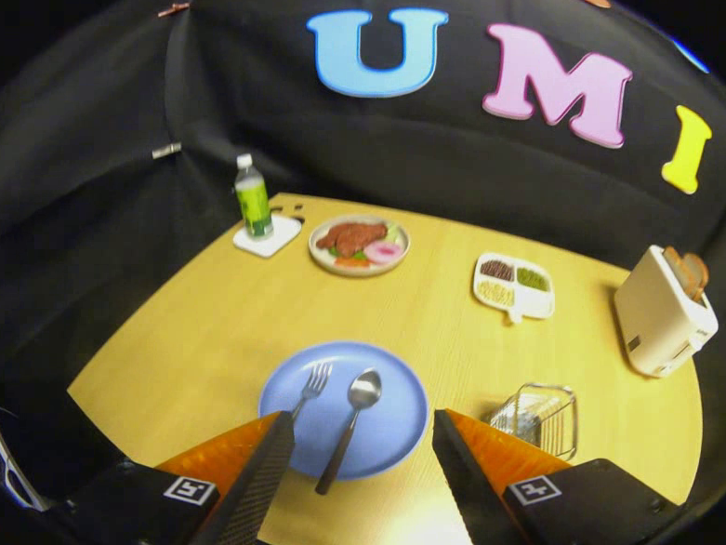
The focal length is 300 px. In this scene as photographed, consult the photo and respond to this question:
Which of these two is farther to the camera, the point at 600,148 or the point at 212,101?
the point at 212,101

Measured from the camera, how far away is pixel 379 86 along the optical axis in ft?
1.977

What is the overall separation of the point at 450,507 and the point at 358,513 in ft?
0.332

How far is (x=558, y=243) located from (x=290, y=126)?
32.34 inches

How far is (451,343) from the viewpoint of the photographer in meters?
0.430

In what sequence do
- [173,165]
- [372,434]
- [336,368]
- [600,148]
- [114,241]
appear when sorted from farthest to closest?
[173,165] > [114,241] > [600,148] > [336,368] > [372,434]

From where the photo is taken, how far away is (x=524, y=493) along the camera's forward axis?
5.4 cm

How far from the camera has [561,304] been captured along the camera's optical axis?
19.30 inches

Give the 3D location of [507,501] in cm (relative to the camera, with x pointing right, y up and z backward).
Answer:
(4.2, -7.5, -5.6)

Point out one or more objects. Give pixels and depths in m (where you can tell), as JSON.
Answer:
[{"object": "pale yellow wood-grain table", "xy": [214, 341], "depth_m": 0.432}, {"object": "round blue plate", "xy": [375, 418], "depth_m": 0.327}, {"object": "bare silver wire cutlery holder", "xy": [542, 418]}, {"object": "silver metal fork", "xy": [314, 387], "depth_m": 0.362}, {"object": "cream toaster", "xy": [660, 324]}, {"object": "green-labelled clear bottle", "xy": [251, 197]}]

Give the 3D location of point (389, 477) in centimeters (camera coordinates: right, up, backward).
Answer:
(2.9, -25.6, -26.2)

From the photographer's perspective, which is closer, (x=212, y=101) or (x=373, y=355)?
(x=373, y=355)

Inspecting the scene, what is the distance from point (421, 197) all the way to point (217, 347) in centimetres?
63.5

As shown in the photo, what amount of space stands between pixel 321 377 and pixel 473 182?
0.623 meters

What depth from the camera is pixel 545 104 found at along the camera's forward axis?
491 millimetres

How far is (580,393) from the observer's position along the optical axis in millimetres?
327

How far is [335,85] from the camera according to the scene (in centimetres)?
63.2

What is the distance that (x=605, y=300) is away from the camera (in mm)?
493
